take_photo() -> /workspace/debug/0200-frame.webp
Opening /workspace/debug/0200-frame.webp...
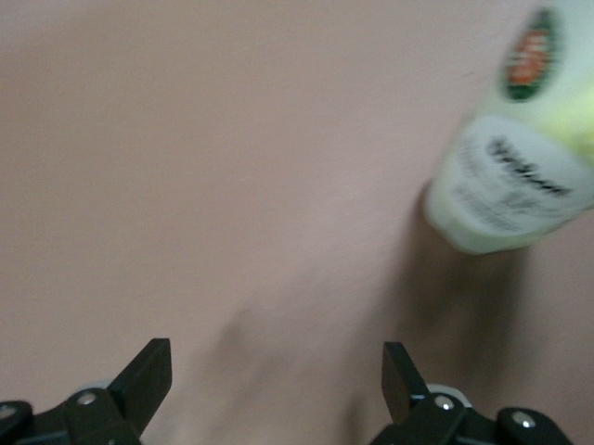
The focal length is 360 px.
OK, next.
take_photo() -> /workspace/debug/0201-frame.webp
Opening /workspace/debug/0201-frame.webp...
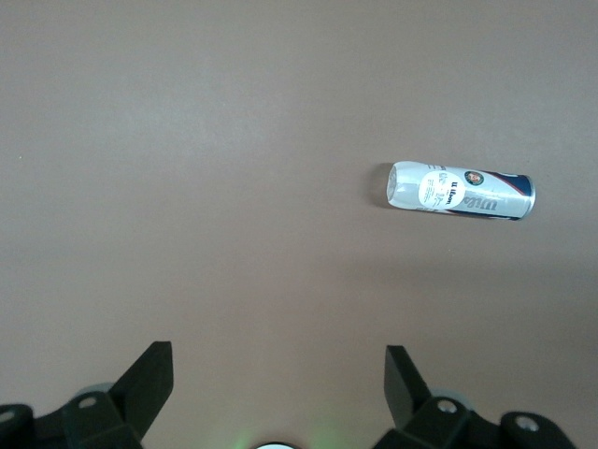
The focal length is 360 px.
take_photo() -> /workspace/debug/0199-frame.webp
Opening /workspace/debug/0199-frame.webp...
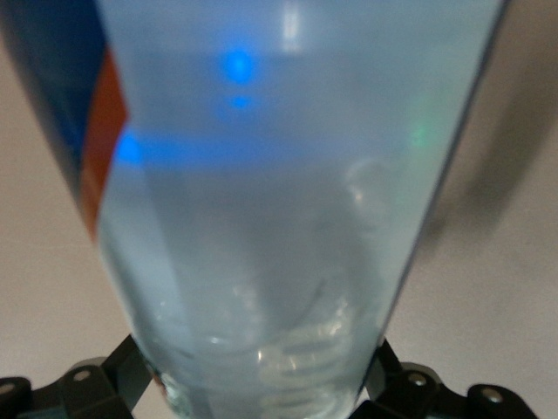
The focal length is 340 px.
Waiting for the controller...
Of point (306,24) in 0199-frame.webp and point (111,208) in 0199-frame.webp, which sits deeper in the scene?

Point (111,208) in 0199-frame.webp

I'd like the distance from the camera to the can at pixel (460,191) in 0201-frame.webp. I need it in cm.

54.6 cm

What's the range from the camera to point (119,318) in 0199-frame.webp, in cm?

19.3 cm

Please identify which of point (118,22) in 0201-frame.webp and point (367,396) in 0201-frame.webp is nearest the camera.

Point (118,22) in 0201-frame.webp

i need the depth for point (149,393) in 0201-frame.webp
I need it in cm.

12.9 cm

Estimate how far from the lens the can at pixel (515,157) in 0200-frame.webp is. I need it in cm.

14.5 cm

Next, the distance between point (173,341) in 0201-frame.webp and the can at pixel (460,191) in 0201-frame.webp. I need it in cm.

56.7 cm

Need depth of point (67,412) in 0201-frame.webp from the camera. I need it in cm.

10.1 cm

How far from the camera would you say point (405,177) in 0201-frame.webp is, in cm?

54.9 cm

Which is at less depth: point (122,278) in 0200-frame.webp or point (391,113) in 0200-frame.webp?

Point (122,278) in 0200-frame.webp

